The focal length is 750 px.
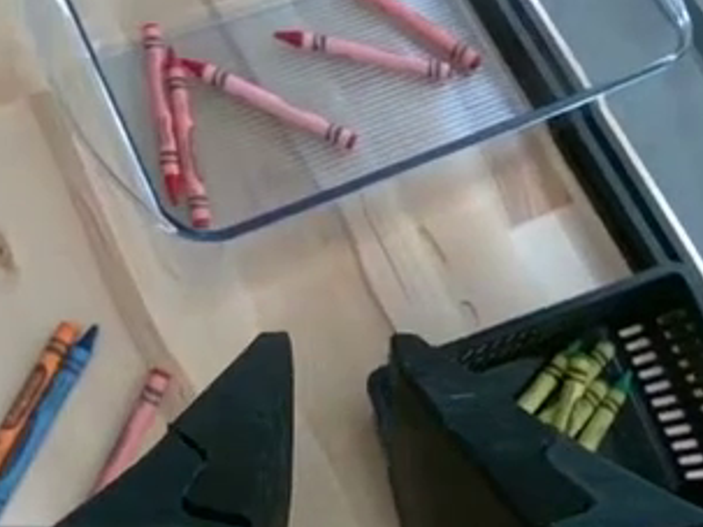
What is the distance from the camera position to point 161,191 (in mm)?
340

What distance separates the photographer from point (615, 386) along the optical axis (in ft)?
1.20

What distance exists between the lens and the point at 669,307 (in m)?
0.35

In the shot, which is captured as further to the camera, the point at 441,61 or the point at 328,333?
the point at 441,61

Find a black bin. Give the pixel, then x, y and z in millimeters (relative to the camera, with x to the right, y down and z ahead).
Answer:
(657, 419), at (141, 72, 365)

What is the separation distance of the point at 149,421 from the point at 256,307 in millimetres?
68

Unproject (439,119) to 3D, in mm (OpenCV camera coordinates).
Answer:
(44, -74, 390)

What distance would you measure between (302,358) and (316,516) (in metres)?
0.07

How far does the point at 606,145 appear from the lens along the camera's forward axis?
15.49 inches

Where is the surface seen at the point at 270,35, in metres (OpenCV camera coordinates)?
(-0.042, -0.115, 0.378)

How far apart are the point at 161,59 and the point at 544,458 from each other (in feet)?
1.05

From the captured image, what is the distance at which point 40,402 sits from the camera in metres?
0.29

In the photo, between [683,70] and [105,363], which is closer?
[105,363]

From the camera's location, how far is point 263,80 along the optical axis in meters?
0.37

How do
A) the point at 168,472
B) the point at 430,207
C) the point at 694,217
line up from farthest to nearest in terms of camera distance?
the point at 694,217, the point at 430,207, the point at 168,472

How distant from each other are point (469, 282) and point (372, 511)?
0.383ft

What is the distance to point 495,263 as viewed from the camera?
1.235 feet

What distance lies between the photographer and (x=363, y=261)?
358 millimetres
